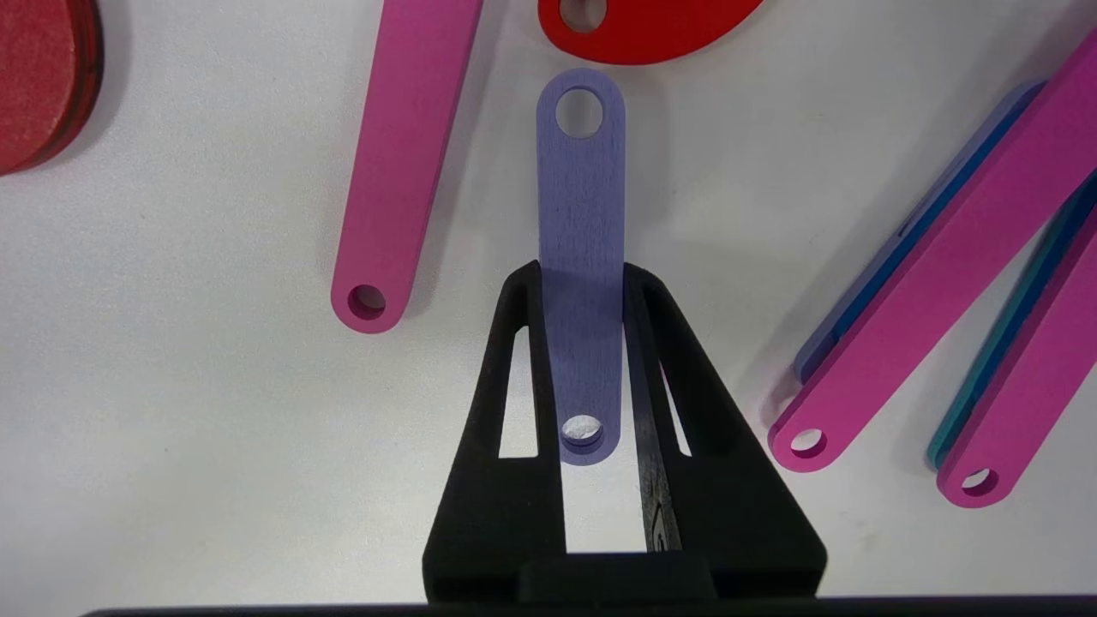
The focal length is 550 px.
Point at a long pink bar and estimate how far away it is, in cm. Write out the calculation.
Pixel: (428, 26)
Opposite edges: (357, 150), (440, 170)
Apparent size = sqrt((440 - 357)**2 + (170 - 150)**2) = 85 px
Real size ~ 1.8 cm
Depth = focal length * real size / apparent size = 550 * 1.8 / 85 = 11.6 cm
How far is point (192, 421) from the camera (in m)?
0.151
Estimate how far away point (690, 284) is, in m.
0.139
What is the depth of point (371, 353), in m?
0.144
